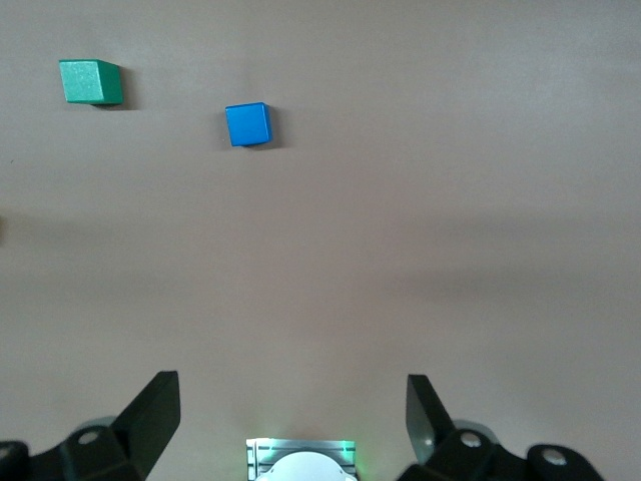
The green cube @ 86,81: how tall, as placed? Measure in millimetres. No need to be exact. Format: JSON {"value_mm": 48}
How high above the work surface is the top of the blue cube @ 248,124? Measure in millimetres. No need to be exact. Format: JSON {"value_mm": 46}
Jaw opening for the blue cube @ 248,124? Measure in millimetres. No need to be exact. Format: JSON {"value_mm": 53}
